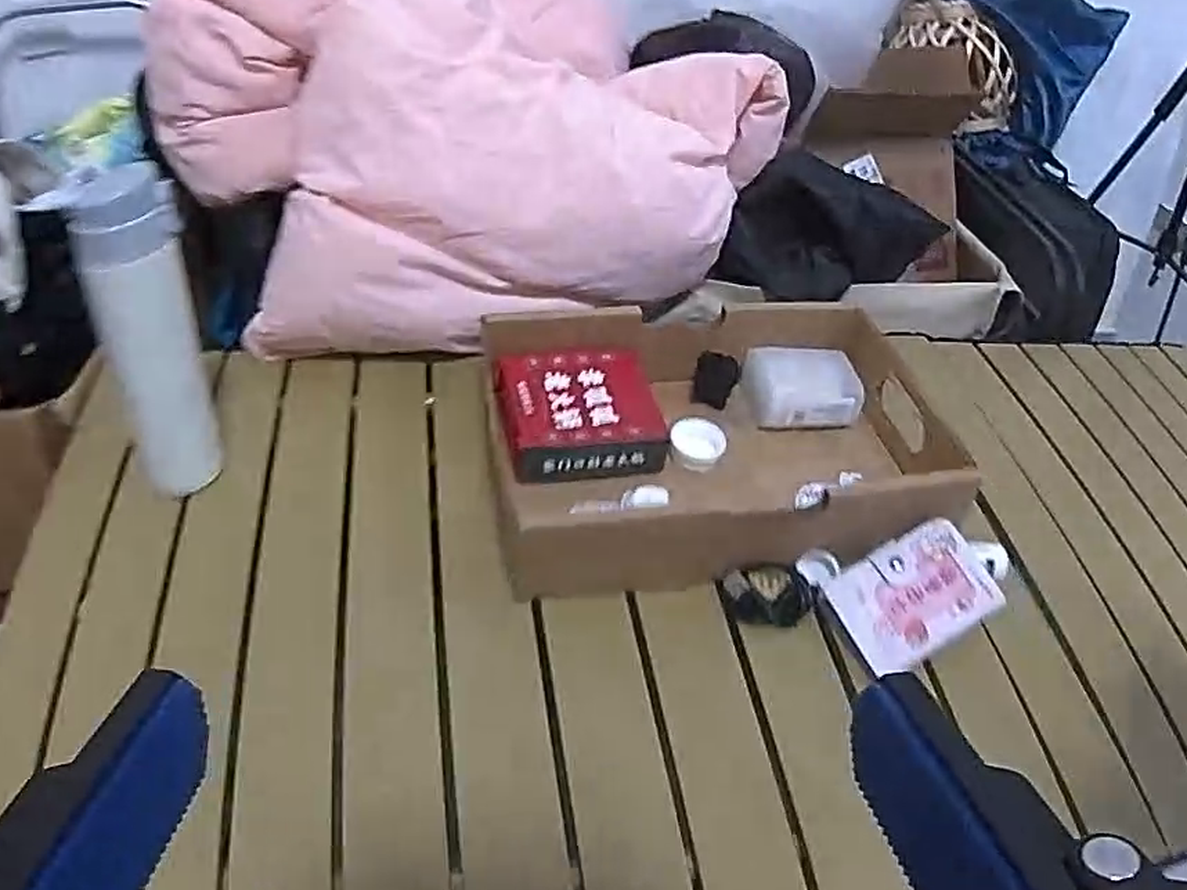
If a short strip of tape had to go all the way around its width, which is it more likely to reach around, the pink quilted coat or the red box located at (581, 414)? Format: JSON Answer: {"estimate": "the red box"}
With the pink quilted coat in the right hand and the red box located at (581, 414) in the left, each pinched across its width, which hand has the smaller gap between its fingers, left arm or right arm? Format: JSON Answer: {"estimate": "left arm"}
